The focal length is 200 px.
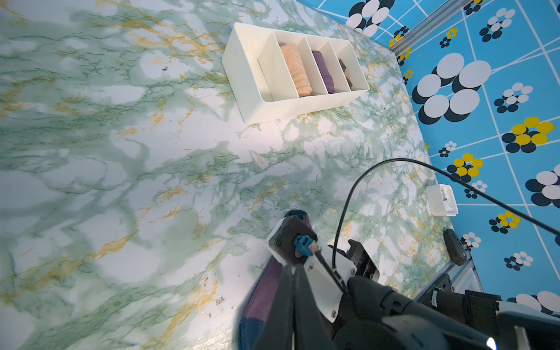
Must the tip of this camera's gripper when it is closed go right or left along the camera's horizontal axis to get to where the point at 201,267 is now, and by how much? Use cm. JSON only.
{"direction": "left", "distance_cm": 10.8}

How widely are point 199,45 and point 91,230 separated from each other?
27.0cm

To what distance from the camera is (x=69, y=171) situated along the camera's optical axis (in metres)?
0.194

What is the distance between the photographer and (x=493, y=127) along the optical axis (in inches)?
24.04

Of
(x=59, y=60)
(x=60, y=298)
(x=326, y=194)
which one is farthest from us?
(x=326, y=194)

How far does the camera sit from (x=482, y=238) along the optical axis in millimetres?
637

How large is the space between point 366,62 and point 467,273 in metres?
0.693

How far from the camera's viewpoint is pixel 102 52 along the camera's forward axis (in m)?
0.236

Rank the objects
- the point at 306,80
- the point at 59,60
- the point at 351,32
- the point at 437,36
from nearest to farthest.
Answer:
the point at 59,60, the point at 306,80, the point at 351,32, the point at 437,36

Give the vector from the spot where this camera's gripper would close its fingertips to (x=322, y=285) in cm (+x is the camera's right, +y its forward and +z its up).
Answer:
(2.9, 8.7, -5.6)

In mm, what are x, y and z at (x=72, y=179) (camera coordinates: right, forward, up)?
(-218, 194, -16)

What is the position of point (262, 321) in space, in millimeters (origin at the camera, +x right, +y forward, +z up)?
(-37, 250, -190)

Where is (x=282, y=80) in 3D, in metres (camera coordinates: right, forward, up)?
(-0.016, 0.327, 0.127)

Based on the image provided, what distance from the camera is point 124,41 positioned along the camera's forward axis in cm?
25.2

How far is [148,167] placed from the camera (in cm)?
23.1

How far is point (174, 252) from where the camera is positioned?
224 mm

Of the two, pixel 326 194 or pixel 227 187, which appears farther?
pixel 326 194

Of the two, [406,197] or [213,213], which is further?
[406,197]

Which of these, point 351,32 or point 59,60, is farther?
point 351,32

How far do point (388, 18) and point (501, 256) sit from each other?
2.641ft

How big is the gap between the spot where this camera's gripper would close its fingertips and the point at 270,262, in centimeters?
20.6

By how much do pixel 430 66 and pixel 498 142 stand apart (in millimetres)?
331

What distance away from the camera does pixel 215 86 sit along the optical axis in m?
0.308

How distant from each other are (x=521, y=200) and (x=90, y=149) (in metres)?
0.962

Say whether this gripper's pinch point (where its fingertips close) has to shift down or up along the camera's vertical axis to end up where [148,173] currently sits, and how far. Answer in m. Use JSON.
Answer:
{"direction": "up", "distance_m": 0.038}

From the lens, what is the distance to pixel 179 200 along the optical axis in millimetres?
240

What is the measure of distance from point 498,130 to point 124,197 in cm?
91.4
